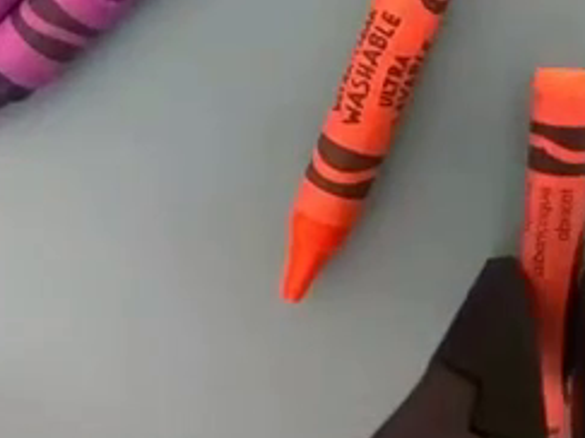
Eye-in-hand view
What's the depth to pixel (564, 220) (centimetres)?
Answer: 9.4 cm
